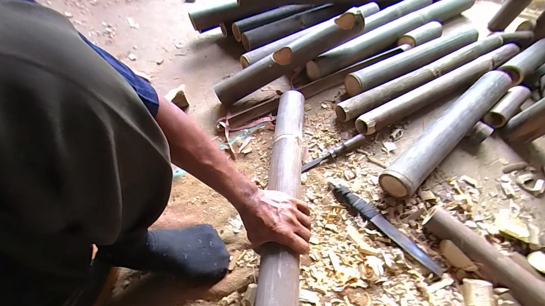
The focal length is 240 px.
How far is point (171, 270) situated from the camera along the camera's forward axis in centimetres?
47.0

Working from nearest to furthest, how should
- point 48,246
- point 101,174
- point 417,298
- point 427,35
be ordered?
point 101,174 < point 48,246 < point 417,298 < point 427,35

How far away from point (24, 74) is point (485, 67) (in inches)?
40.32

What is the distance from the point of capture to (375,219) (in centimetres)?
52.4

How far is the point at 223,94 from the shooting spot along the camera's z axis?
0.69 m

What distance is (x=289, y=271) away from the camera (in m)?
0.39

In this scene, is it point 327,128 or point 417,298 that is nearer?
point 417,298

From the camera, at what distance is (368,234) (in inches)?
20.25

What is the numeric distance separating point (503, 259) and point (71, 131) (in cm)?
65.6

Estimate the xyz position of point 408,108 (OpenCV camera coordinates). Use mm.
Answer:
(382, -126, 663)

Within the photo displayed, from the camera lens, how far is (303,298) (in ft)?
1.51

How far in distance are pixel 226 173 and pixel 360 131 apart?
43.1 cm

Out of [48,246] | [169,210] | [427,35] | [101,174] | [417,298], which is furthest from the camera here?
[427,35]

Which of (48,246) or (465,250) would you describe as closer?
(48,246)

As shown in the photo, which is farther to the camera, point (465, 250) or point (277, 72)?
point (277, 72)

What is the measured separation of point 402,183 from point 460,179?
19.1 cm

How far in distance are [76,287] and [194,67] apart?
0.73 m

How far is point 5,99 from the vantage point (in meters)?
0.12

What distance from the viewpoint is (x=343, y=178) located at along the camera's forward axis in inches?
23.76

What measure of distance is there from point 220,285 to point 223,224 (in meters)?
0.12

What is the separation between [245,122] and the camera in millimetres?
707

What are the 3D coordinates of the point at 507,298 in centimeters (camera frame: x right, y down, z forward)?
(42.1, 26.1, 42.3)

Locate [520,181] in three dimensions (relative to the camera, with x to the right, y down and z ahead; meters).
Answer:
(0.599, 0.068, 0.571)
